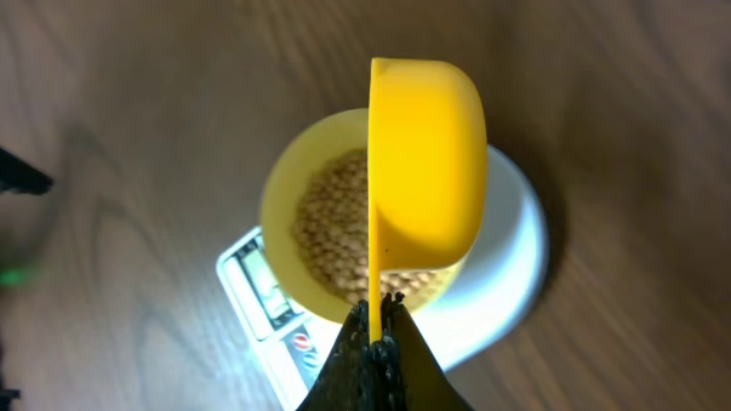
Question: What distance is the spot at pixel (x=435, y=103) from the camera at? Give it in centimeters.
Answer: 10.3

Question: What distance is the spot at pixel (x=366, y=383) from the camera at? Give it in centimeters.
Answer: 6.5

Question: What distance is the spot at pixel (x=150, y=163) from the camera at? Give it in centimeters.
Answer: 35.8

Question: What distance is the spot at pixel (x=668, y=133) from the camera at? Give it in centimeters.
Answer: 25.3

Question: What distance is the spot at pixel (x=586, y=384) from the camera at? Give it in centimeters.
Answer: 24.4

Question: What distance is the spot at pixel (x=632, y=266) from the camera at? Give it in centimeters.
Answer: 24.7

